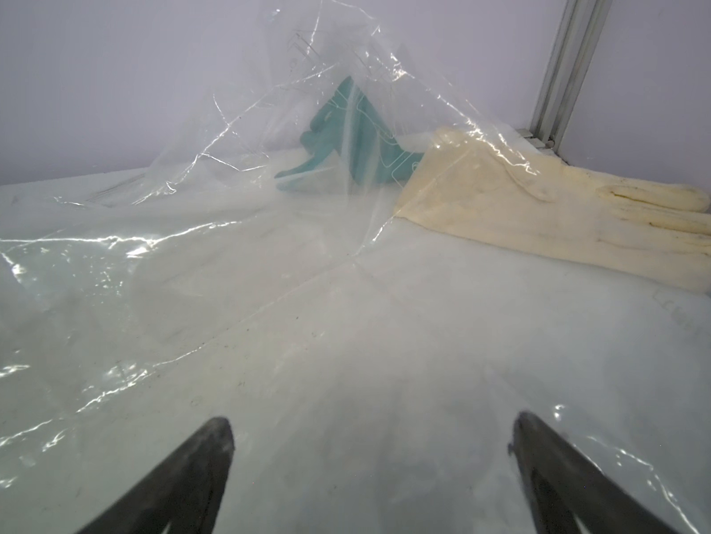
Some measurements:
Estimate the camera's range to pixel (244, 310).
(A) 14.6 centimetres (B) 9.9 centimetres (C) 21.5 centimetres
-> C
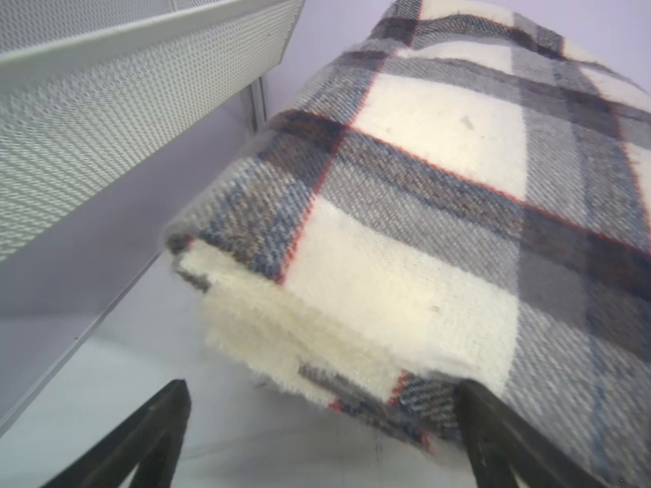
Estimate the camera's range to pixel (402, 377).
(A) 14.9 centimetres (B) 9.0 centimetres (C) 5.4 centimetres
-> B
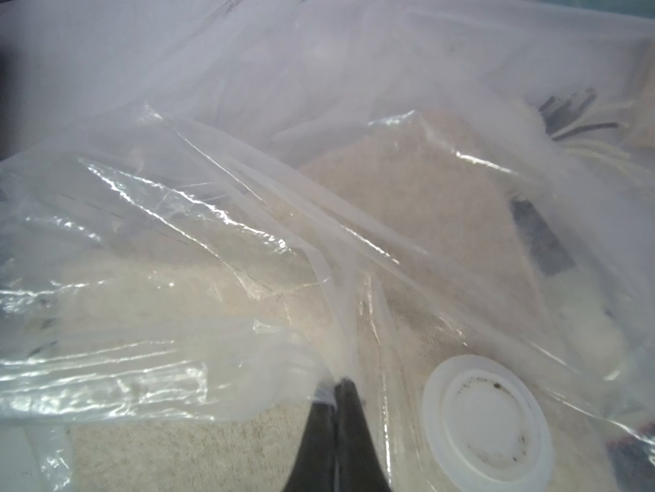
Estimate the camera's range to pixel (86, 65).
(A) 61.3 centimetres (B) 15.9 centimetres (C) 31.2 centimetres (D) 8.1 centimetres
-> C
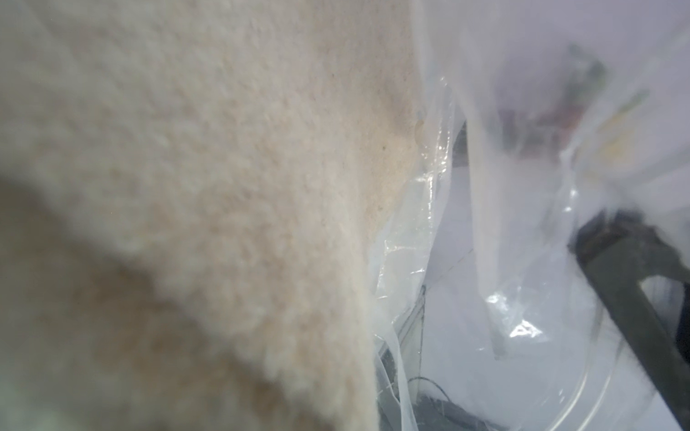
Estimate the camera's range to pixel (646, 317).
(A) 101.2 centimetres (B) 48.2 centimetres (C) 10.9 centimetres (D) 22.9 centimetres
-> C
